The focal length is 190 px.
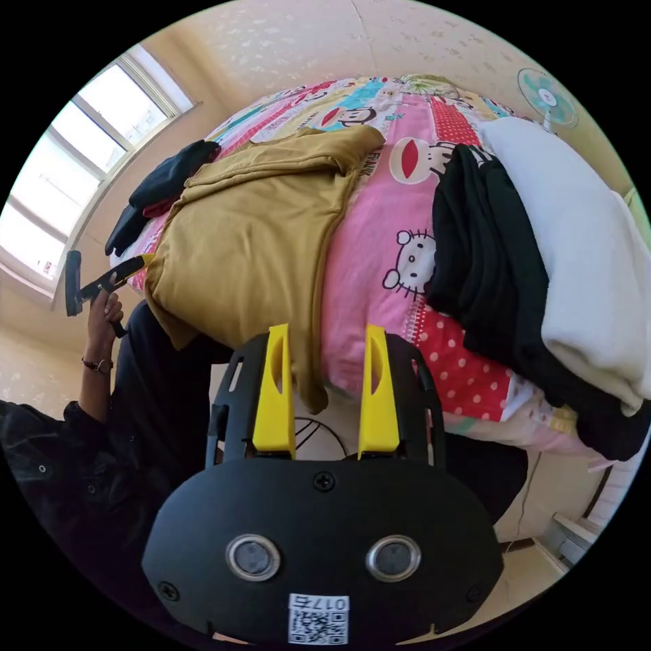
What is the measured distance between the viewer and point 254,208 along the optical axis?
0.291 meters

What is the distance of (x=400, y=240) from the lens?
0.208 meters

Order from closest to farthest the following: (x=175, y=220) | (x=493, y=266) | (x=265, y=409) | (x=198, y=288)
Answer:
(x=265, y=409) → (x=493, y=266) → (x=198, y=288) → (x=175, y=220)

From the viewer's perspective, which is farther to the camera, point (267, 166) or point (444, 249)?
point (267, 166)

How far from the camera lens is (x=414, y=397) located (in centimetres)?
7.3

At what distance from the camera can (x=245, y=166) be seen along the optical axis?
12.85 inches

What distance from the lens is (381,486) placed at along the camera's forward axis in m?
0.041

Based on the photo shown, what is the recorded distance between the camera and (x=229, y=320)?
0.244m

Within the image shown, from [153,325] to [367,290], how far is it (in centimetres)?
44.1

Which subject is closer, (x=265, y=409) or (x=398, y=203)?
(x=265, y=409)

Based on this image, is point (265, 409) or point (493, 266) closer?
point (265, 409)

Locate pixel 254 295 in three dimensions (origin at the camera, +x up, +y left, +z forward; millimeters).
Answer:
(37, 88, 230)

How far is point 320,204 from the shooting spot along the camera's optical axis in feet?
0.849

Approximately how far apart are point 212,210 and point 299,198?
208 mm

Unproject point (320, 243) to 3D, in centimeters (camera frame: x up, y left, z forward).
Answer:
(9.7, 0.6, 21.8)

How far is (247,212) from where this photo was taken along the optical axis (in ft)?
0.955

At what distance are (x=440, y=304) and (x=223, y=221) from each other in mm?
371

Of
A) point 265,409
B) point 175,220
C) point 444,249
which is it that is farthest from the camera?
point 175,220

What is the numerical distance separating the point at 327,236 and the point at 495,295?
18.8 centimetres

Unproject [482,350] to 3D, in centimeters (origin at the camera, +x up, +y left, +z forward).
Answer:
(-2.1, -14.0, 13.9)

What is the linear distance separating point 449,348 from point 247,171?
481 millimetres

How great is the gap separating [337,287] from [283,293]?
61 millimetres

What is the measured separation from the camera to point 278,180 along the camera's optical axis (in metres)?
0.310
